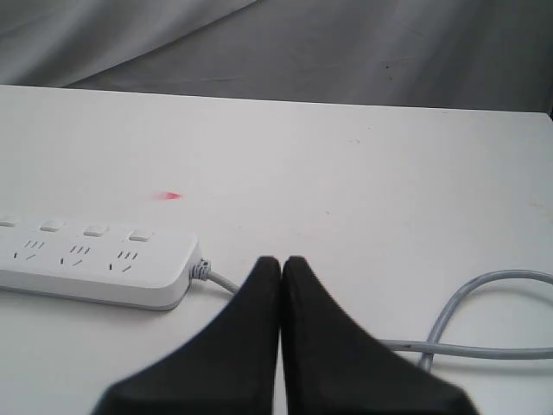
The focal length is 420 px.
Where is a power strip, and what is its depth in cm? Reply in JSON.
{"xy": [91, 262], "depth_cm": 34.3}
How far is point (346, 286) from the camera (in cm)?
35.9
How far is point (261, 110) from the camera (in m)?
0.668
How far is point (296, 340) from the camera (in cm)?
7.7
